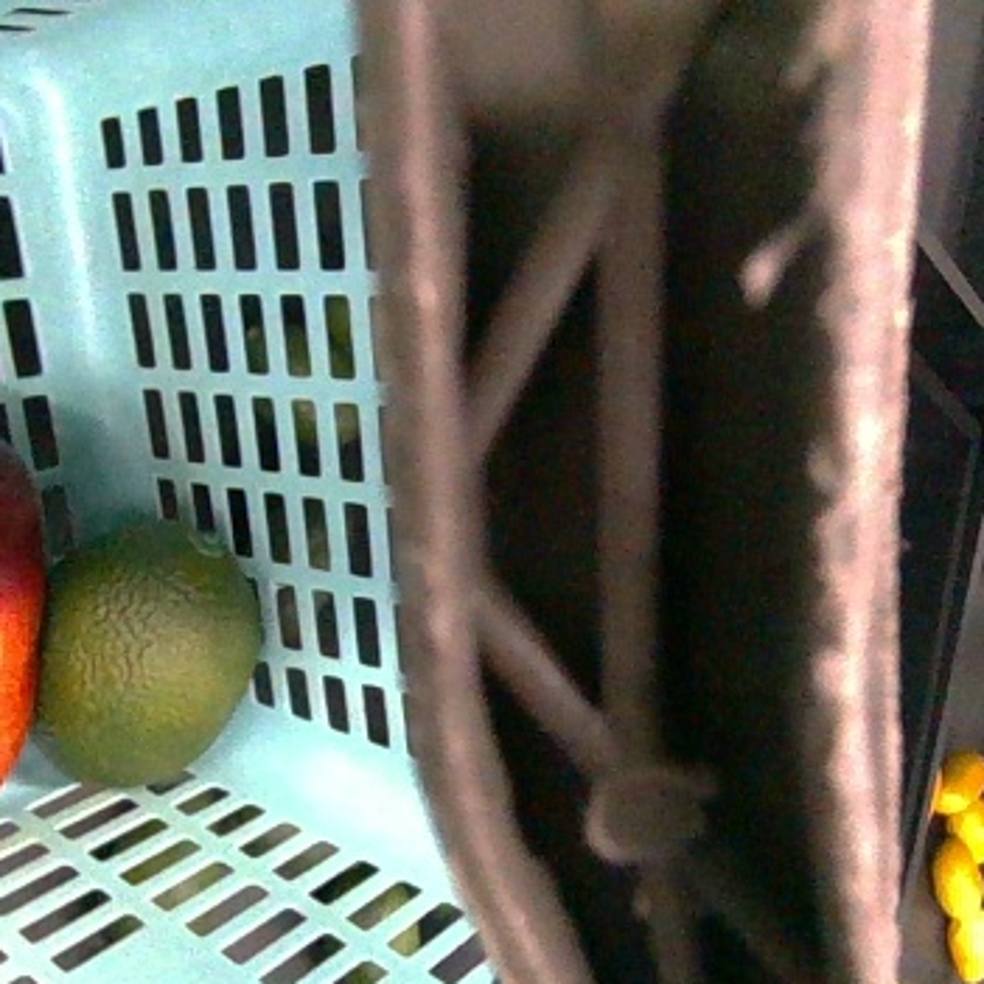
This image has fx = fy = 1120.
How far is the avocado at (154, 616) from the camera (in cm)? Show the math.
True size: about 7.0 cm
Edge pixels: (138, 787), (163, 522)
Size in pixels = sqrt((163 - 138)^2 + (787 - 522)^2) = 266 px
Depth = focal length * true size / size in pixels = 1120 * 7.0 / 266 = 29.5 cm
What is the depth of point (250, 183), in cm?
26.1
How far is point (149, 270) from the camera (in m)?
0.29
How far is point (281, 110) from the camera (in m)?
0.25
